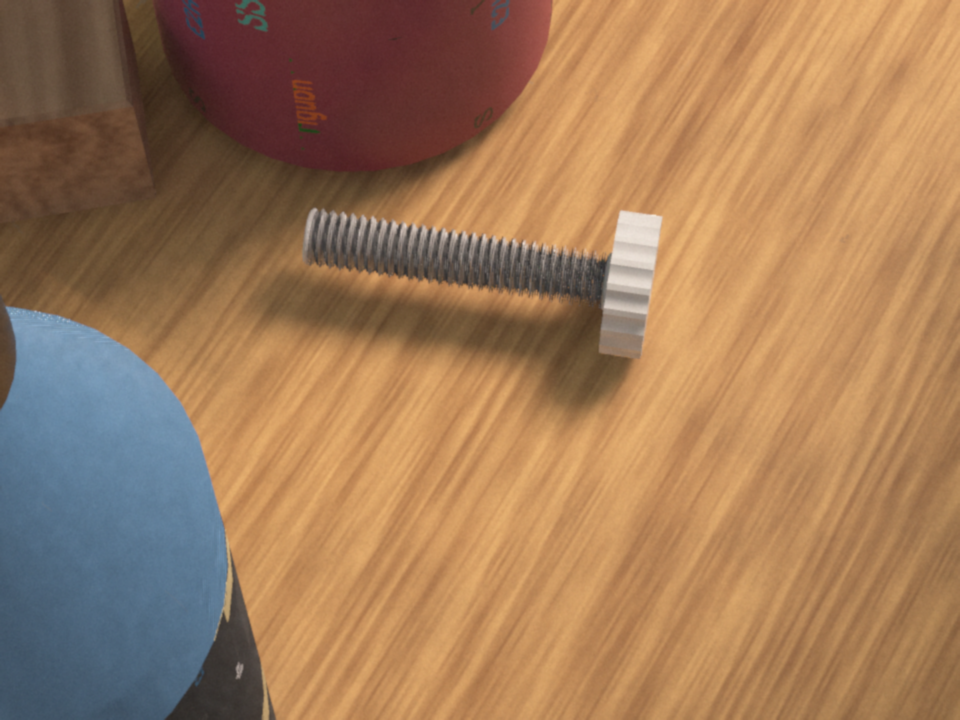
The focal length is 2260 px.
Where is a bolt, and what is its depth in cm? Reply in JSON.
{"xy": [503, 265], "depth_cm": 45.0}
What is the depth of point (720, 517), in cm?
44.4
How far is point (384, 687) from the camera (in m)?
0.429
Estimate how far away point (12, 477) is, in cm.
26.3
